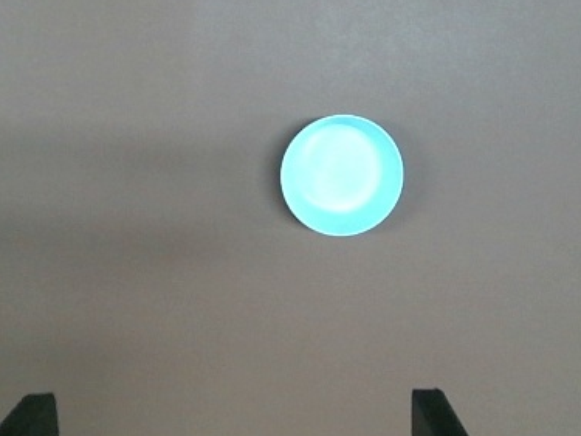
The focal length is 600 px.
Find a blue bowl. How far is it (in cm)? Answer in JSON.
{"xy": [341, 165], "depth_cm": 61.6}
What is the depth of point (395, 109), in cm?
61.5
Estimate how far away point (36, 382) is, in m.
0.67
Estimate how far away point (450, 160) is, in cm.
62.5
